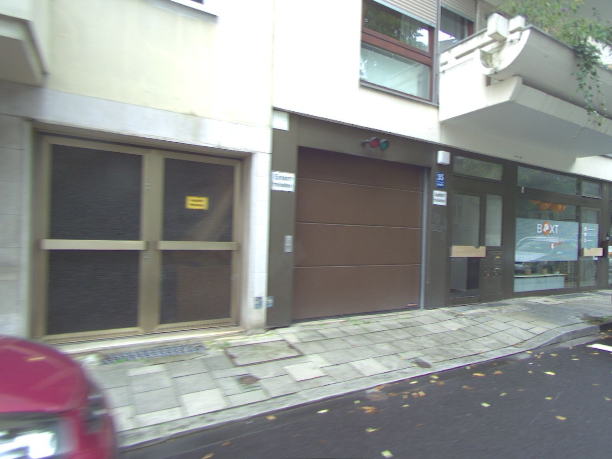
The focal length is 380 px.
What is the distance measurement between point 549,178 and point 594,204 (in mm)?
1268

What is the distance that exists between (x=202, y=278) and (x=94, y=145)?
1909mm

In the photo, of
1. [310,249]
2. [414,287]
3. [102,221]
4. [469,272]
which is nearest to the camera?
[102,221]

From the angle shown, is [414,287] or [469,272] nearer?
[414,287]

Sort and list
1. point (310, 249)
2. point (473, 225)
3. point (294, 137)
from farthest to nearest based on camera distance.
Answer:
point (473, 225), point (310, 249), point (294, 137)

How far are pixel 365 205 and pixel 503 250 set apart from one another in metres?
3.54

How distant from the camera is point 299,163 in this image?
5.51m

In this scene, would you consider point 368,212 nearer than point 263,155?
No

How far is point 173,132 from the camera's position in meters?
4.41

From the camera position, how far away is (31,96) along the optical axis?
3856 millimetres

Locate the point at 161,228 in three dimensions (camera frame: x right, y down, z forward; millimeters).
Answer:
(-1742, -14, 4674)

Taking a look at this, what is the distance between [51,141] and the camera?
162 inches

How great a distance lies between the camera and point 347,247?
5.91 metres

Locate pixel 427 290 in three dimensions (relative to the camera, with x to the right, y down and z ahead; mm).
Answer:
(2155, 1034, 6530)

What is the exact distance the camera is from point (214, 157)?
4.96 m

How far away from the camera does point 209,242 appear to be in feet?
15.9

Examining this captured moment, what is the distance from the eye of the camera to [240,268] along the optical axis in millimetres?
5138

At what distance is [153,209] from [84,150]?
3.02ft

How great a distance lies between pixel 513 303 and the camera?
695 centimetres

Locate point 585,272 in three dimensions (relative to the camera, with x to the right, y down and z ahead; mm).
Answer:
(7573, 1106, 9768)

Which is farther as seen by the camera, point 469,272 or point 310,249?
point 469,272

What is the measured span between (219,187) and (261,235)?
948 millimetres

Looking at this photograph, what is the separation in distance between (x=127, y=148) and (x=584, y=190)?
36.2 feet
